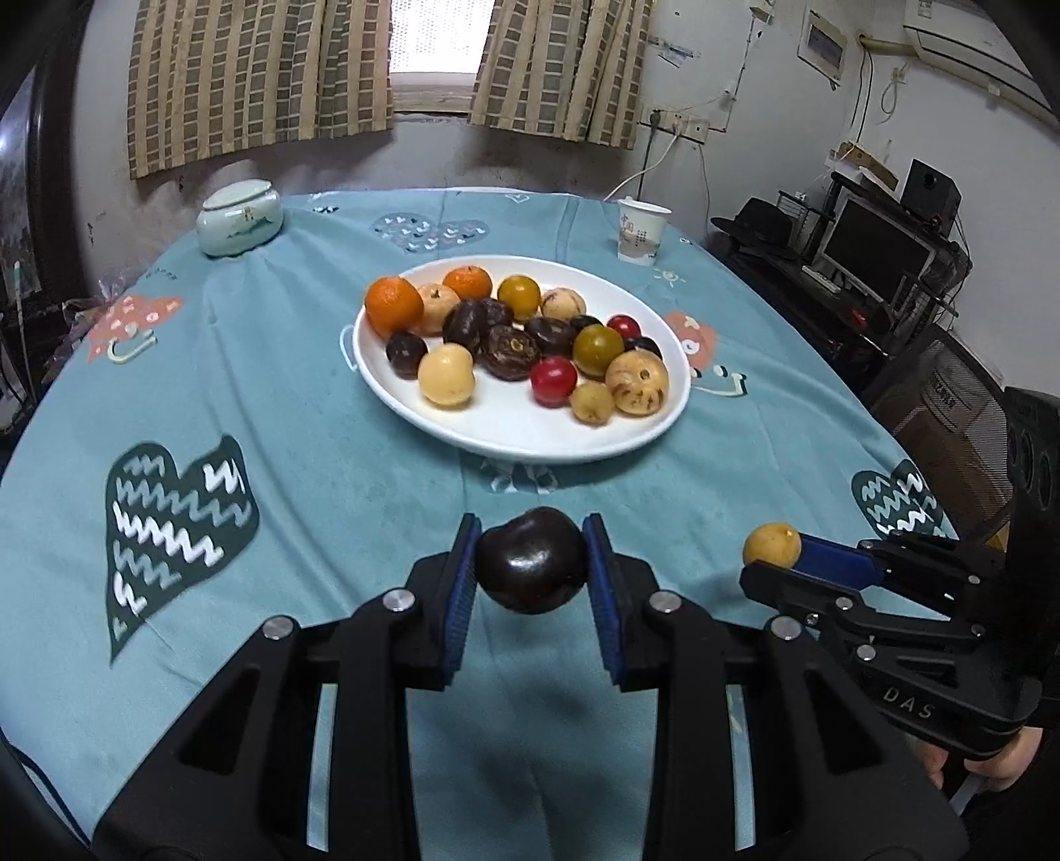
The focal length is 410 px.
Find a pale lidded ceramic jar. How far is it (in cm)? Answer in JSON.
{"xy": [240, 219], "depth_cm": 38.4}
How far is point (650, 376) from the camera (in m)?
0.27
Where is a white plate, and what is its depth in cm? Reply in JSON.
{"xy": [530, 434], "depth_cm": 25.9}
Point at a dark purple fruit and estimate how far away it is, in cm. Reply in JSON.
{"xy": [532, 563], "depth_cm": 10.1}
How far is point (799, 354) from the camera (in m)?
0.41
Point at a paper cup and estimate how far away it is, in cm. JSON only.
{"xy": [641, 232], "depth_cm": 47.8}
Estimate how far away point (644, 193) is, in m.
1.14
